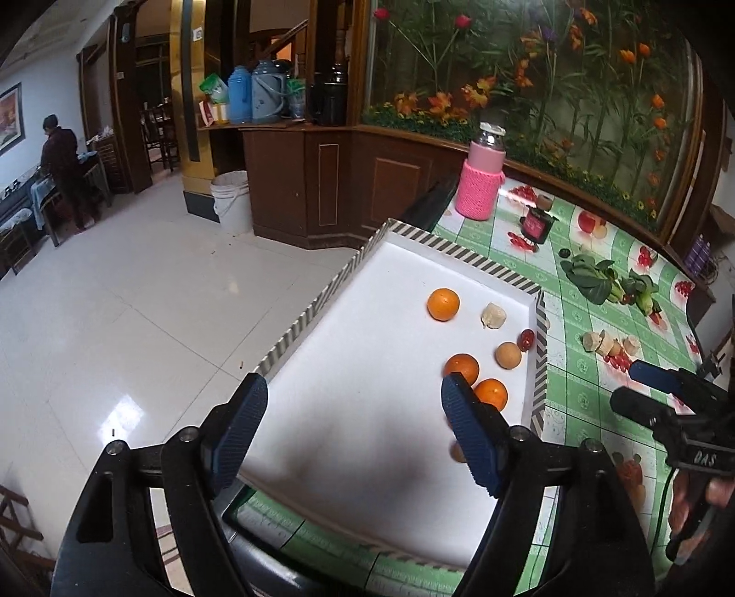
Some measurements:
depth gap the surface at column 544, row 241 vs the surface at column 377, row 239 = 12 cm
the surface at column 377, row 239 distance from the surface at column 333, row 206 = 130 cm
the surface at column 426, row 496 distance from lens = 17 cm
